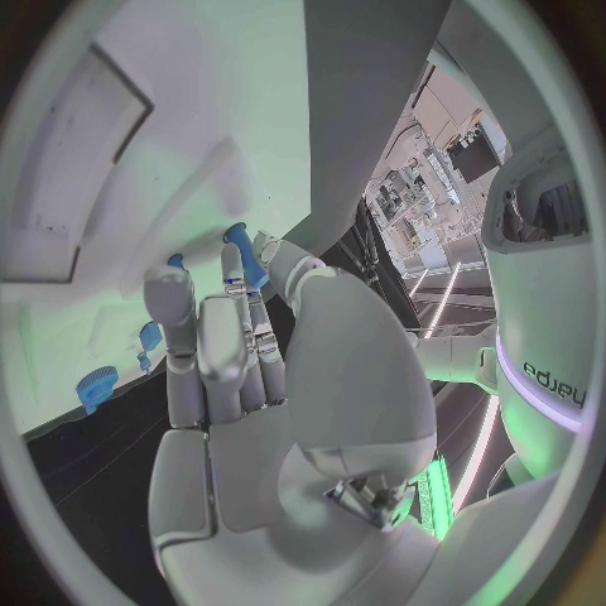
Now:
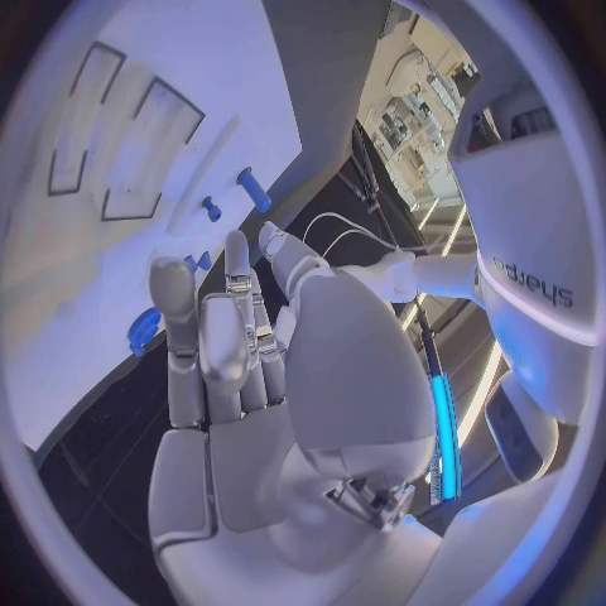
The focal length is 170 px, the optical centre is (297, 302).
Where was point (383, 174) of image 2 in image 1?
[380, 245]
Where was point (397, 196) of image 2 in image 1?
[391, 266]
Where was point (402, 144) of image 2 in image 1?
[396, 216]
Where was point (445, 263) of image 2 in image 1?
[450, 346]
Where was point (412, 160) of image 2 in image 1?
[405, 231]
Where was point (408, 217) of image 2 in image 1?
[401, 288]
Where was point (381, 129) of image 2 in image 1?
[378, 200]
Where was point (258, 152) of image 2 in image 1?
[257, 203]
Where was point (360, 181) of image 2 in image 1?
[360, 251]
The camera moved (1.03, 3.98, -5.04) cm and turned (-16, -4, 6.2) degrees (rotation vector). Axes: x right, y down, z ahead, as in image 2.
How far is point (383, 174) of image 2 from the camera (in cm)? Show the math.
Match in image 1: (380, 245)
Lens distortion: too large to triangulate
Estimated depth ≈ 120.6 cm
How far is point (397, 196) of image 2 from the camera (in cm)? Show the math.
Match in image 1: (391, 266)
Lens distortion: too large to triangulate
Estimated depth ≈ 127.5 cm
